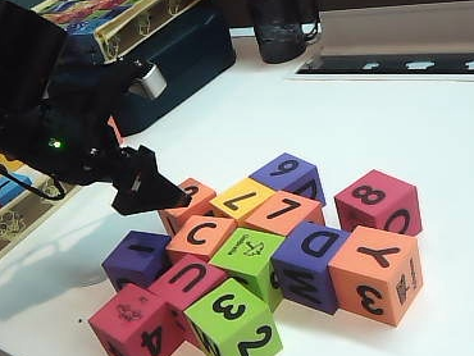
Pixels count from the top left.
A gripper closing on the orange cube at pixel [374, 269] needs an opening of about 0.075 meters.
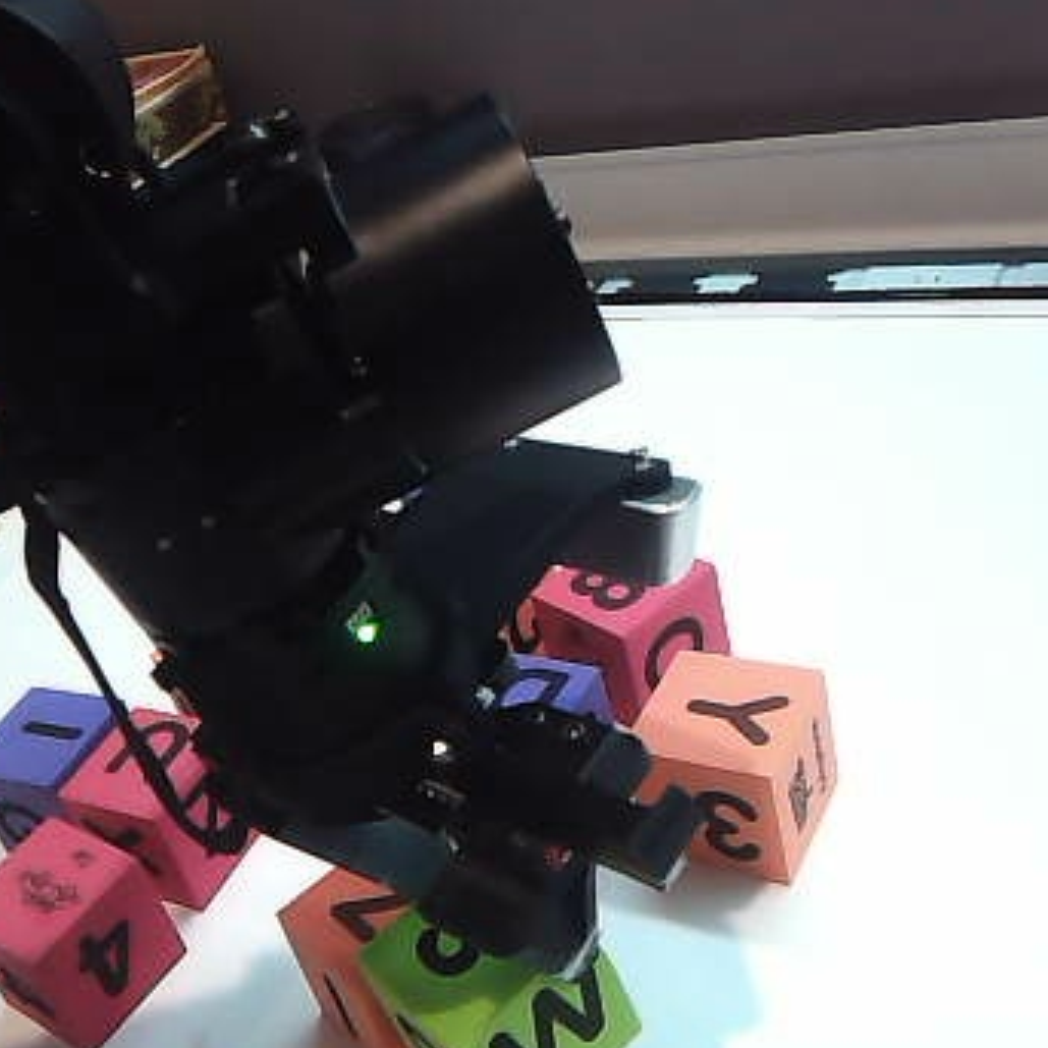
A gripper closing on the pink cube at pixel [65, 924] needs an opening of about 0.069 meters.
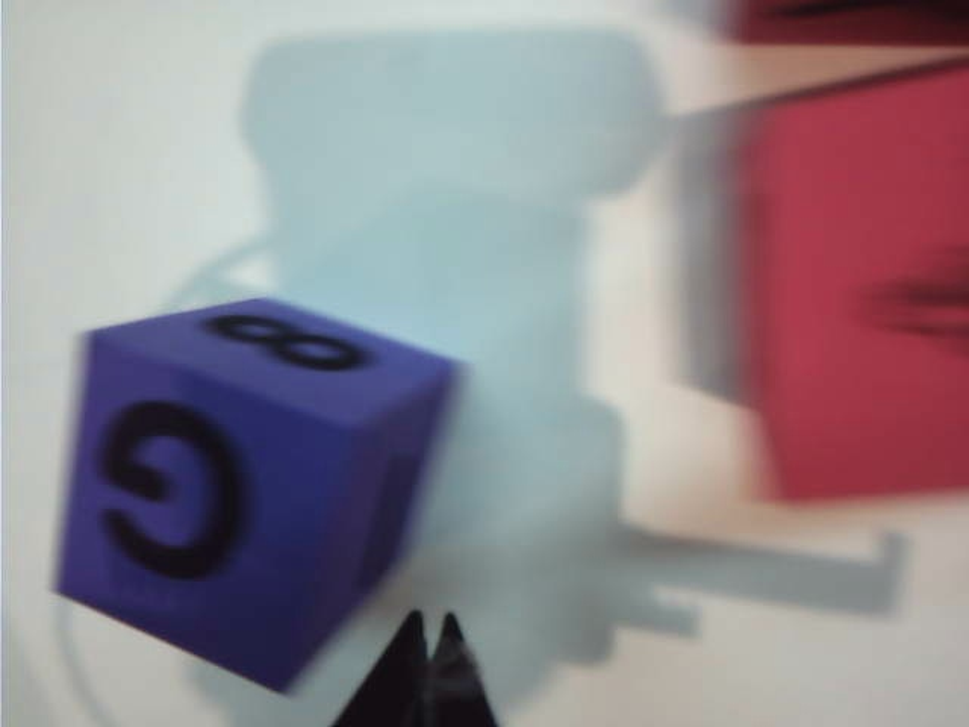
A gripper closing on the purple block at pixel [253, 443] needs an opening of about 0.068 meters.
